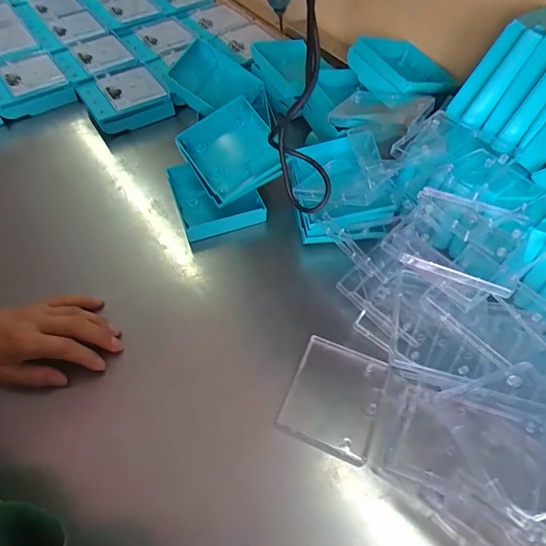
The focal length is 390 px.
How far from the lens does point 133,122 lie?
57.9 centimetres

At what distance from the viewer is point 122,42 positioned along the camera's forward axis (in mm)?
670

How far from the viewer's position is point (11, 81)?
1.937 ft

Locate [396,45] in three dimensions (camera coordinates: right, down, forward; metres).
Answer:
(0.173, -0.317, 0.546)

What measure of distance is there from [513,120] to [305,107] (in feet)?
0.878

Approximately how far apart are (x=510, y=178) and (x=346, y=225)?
6.67 inches

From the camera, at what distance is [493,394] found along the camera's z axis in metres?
0.337

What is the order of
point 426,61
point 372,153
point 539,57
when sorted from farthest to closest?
point 426,61 → point 372,153 → point 539,57

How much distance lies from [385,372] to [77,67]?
639 millimetres

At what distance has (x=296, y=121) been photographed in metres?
0.566

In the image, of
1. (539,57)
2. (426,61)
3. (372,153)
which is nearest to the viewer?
(539,57)

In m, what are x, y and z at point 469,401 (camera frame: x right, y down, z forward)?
(0.176, 0.114, 0.349)

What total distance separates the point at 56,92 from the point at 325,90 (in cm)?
40.3

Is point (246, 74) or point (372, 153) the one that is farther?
point (246, 74)

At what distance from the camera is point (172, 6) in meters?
0.756

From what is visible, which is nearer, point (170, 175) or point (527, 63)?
point (527, 63)

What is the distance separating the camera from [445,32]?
1.886 ft

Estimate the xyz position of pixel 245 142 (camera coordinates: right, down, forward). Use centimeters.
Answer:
(-3.5, -16.8, 50.5)

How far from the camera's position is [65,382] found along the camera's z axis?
370mm

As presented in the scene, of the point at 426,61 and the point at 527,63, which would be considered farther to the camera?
the point at 426,61

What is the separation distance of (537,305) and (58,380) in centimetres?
47.4

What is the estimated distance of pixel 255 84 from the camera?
1.900 ft

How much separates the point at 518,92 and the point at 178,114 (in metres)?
0.453
